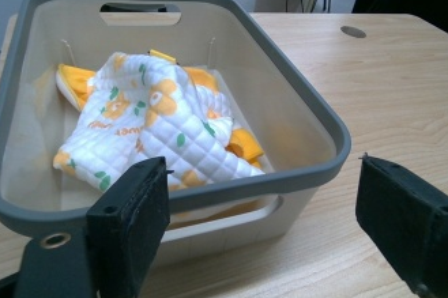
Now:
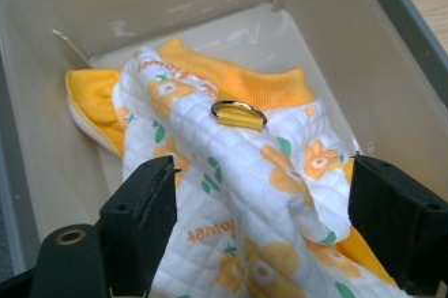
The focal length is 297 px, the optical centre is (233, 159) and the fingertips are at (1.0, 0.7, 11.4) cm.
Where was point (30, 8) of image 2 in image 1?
[55, 20]
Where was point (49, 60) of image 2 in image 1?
[53, 55]
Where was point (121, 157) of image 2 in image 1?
[82, 109]
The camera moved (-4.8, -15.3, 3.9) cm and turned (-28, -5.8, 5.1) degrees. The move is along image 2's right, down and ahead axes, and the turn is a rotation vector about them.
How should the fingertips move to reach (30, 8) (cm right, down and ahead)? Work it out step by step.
Match in image 1: (55, 20)
Lens distortion: small
With the camera's turn undone = (55, 20) rotated by (28, 5.8, -5.1) degrees = (2, -185)
Disparity in y = -185 - 8 = -193 px
Pixels from centre = -185 - 159 = -344 px
Depth = (focal length × move down - pixels from centre × move ahead) / disparity = (297 × (-15.3) - (-344) × 3.9) / (-193) = (-4544.1 - (-1341.6)) / (-193) = -3202.5 / (-193) = 16.6 cm
Right of the camera ≈ -11.5 cm
Down from the camera ≈ -8.5 cm
Offset = (right, down, depth) - fingertips = (-11.5, -8.5, 16.6) - (1.0, 0.7, 11.4) = (-12.5, -9.2, 5.2) cm
Would closing now pinch that exact spot? no
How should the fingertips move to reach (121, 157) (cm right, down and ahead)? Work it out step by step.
Match in image 1: (82, 109)
Lens distortion: small
With the camera's turn undone = (82, 109) rotated by (28, 5.8, -5.1) degrees = (79, -45)
Disparity in y = -45 - 157 = -202 px
Pixels from centre = -45 - 159 = -204 px
Depth = (focal length × move down - pixels from centre × move ahead) / disparity = (297 × (-15.3) - (-204) × 3.9) / (-202) = (-4544.1 - (-795.6)) / (-202) = -3748.5 / (-202) = 18.6 cm
Right of the camera = (x - centre x) × depth / focal length = (121 - 233) × 18.6 / 297 = -7.0 cm
Down from the camera = (y - centre y) × depth / focal length = (157 - 159) × 18.6 / 297 = -0.1 cm
Offset = (right, down, depth) - fingertips = (-7.0, -0.1, 18.6) - (1.0, 0.7, 11.4) = (-8.0, -0.8, 7.2) cm
Would closing now pinch that exact spot? no
